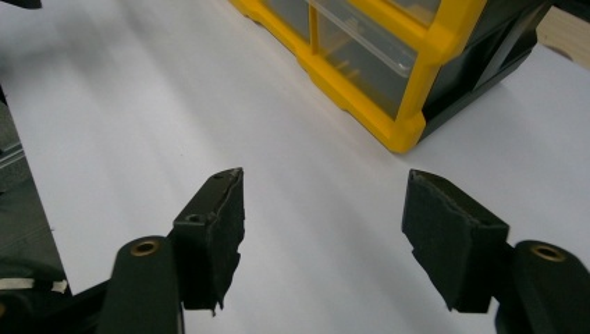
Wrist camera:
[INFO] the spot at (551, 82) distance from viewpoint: 28.1 cm.
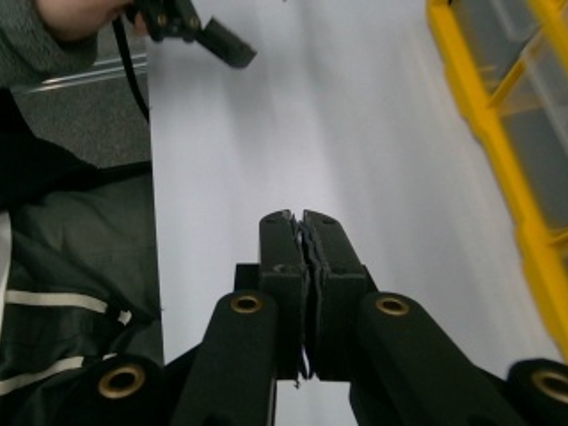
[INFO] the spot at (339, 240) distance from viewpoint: 9.3 cm.
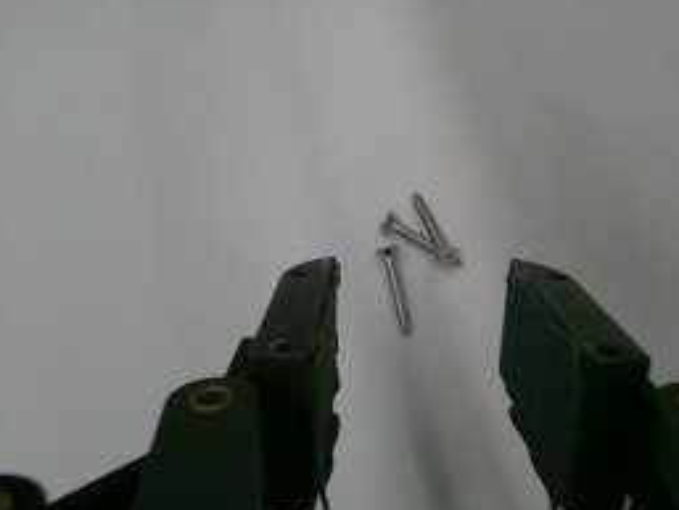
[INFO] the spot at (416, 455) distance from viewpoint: 14.0 cm.
